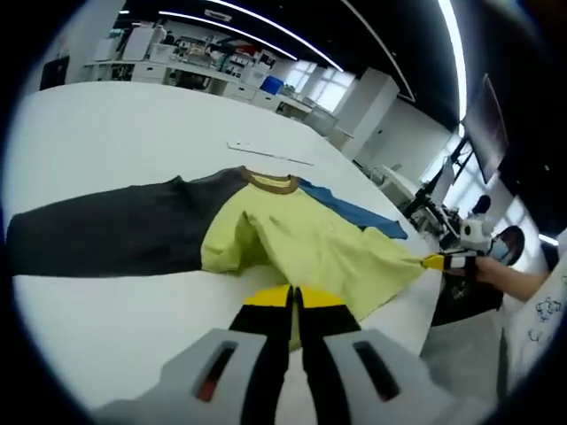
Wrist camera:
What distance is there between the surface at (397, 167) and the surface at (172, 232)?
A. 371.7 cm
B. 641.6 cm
A
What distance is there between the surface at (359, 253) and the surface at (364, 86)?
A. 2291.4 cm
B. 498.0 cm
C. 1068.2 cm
B
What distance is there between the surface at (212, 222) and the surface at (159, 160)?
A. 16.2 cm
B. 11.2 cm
A
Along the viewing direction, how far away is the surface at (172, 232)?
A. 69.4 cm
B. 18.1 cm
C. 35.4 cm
B
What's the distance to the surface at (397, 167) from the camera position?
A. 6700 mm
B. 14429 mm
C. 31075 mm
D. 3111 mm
D
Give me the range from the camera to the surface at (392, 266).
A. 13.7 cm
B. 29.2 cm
B
